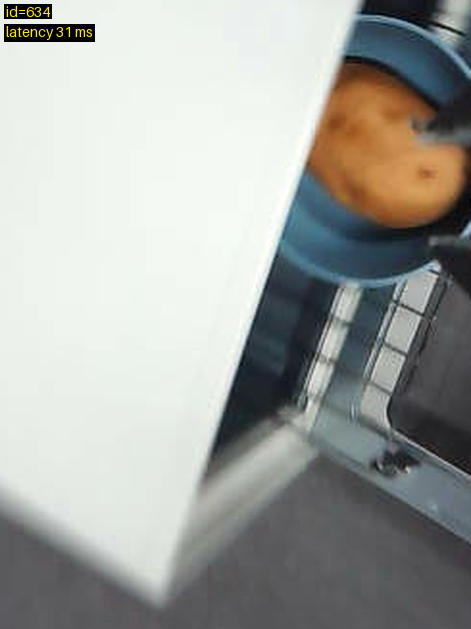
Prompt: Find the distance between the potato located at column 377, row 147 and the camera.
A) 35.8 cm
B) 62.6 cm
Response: A

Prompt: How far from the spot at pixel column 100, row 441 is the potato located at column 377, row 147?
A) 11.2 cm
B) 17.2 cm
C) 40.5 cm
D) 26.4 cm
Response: B

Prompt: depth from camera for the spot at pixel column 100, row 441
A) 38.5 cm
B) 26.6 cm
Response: A

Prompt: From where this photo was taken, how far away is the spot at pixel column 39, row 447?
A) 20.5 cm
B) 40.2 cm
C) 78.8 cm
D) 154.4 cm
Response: B

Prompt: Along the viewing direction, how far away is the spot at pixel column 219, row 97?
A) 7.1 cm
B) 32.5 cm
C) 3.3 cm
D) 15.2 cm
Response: B

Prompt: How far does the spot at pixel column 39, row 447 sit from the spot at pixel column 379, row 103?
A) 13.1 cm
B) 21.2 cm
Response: B

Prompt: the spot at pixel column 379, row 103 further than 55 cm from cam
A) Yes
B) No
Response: B

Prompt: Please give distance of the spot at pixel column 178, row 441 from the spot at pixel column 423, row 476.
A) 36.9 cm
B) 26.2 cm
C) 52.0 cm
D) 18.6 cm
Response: D

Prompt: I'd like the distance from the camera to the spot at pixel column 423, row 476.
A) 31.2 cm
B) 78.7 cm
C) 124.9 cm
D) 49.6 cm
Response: D

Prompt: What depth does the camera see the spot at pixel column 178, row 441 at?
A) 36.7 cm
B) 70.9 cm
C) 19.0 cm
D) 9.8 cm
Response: A

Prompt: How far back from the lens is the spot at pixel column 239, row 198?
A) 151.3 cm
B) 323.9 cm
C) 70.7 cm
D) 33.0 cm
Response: D

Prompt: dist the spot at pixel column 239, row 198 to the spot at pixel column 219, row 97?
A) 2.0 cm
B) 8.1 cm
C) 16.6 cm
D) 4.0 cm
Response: D

